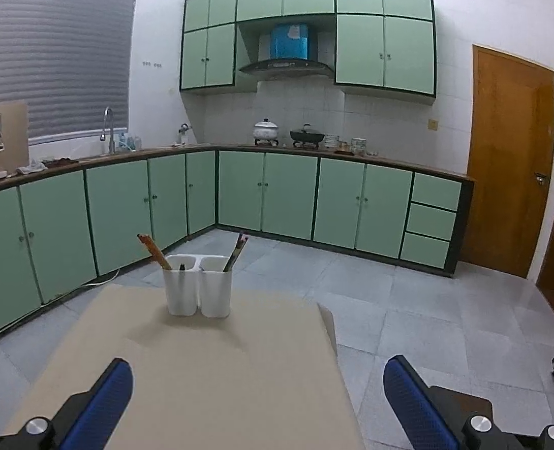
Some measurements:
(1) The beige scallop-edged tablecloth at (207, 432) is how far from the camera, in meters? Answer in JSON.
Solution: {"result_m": 0.372}
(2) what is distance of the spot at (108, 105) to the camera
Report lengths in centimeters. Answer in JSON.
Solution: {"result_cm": 213.4}
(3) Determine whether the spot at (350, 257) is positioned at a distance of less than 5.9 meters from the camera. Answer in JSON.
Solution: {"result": true}
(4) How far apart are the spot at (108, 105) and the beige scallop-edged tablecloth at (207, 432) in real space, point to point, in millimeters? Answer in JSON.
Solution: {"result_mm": 2520}
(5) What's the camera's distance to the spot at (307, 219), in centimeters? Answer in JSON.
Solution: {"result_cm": 257.9}
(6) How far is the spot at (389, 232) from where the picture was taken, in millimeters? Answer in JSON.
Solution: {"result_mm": 2322}
